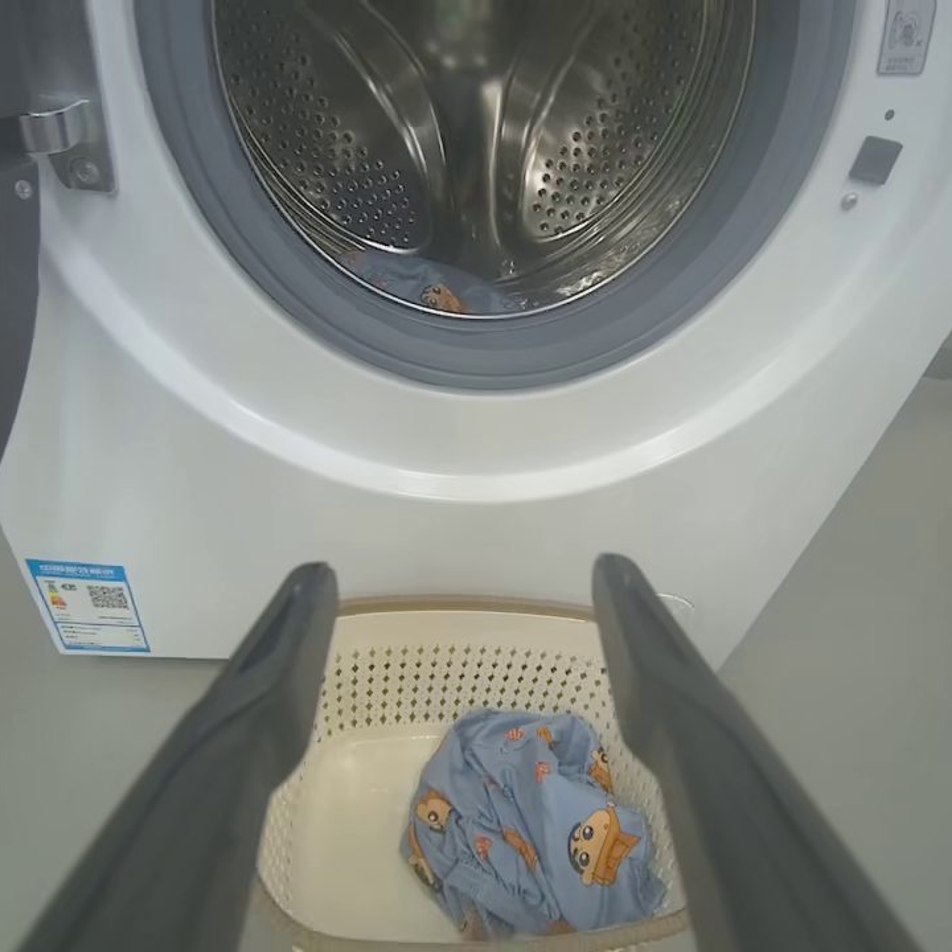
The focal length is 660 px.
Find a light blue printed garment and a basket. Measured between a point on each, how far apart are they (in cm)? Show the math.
Light blue printed garment: at (526, 850), depth: about 41.7 cm
Basket: at (426, 663), depth: about 50.4 cm
Offset in the image plane: about 11.8 cm
Depth offset = 50.4 - 41.7 = 8.7 cm
Distance = sqrt(offset in the image plane^2 + depth offset^2) = sqrt(11.8^2 + 8.7^2) = 14.7 cm
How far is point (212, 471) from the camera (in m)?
0.408
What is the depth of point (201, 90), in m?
0.286
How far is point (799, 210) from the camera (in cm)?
34.6
